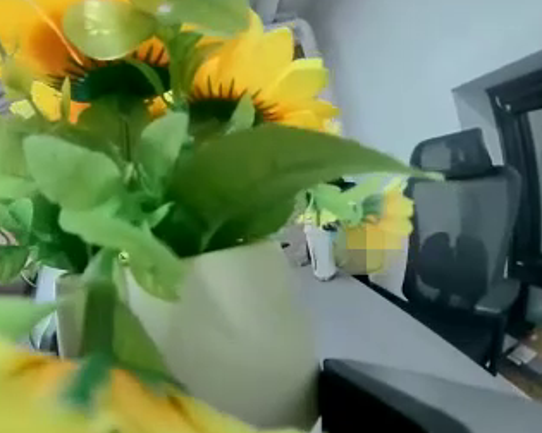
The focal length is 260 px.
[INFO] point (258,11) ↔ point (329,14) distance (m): 0.58
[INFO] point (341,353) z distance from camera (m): 0.47
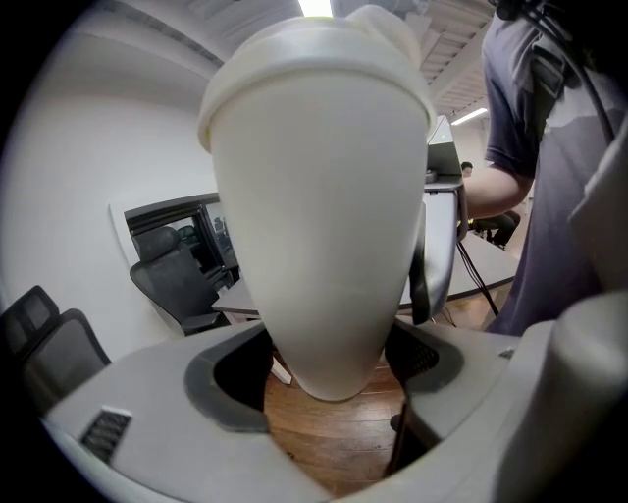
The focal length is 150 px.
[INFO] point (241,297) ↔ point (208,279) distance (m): 1.40
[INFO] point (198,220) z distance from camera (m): 1.37
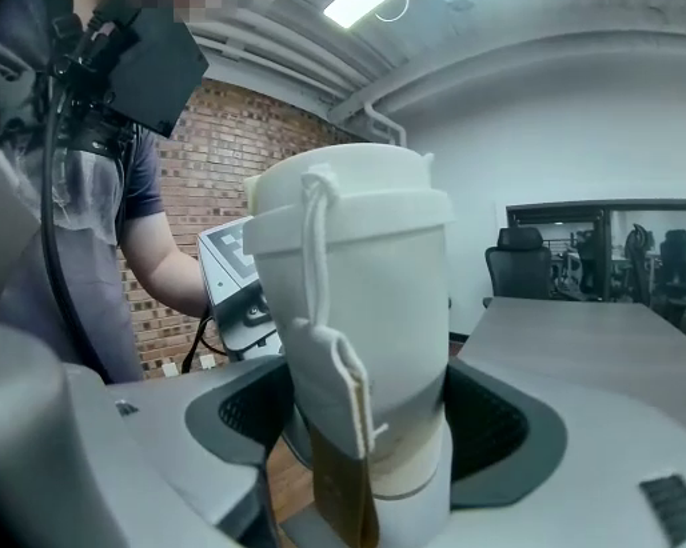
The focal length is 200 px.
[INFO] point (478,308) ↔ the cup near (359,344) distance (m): 2.06
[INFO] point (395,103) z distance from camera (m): 1.40
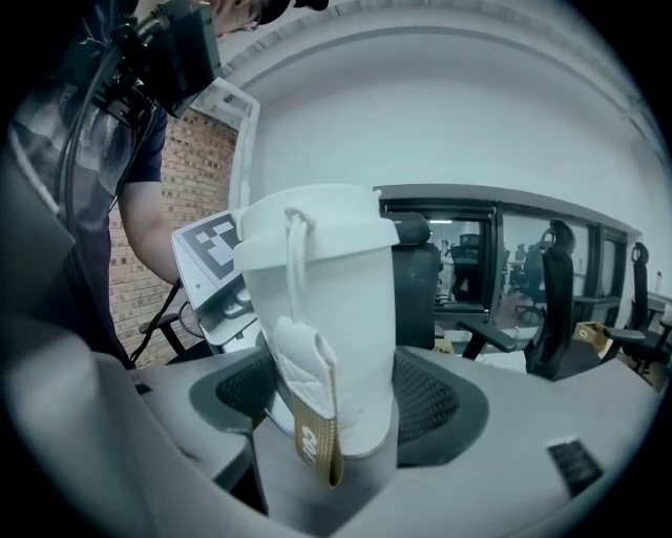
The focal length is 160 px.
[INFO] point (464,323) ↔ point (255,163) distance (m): 1.91
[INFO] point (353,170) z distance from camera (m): 0.96
